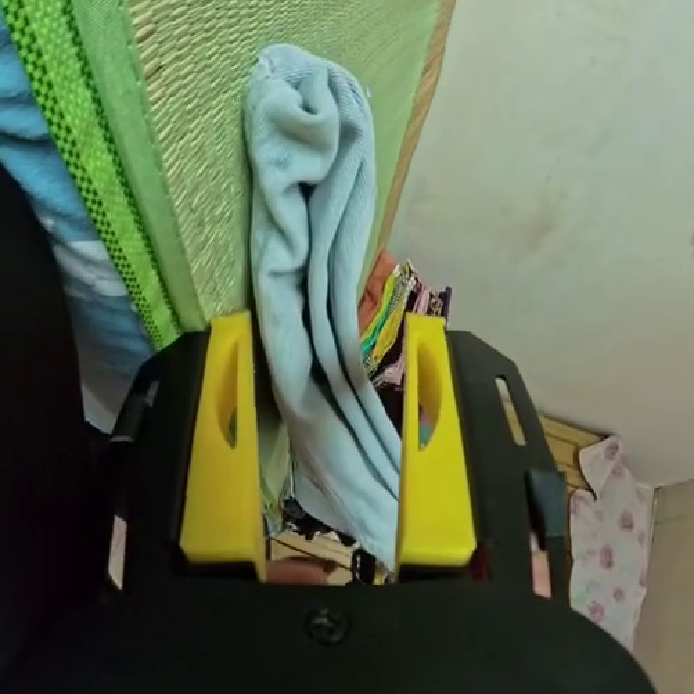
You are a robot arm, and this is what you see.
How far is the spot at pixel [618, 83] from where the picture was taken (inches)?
Around 44.7 inches
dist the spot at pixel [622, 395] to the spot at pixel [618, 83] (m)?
Around 2.350 meters
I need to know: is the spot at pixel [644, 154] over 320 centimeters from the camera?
Nope
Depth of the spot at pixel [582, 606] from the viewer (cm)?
Around 243.0 centimeters
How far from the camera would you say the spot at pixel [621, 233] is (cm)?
Around 169.2 centimeters
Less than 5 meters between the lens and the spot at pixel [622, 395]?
Yep
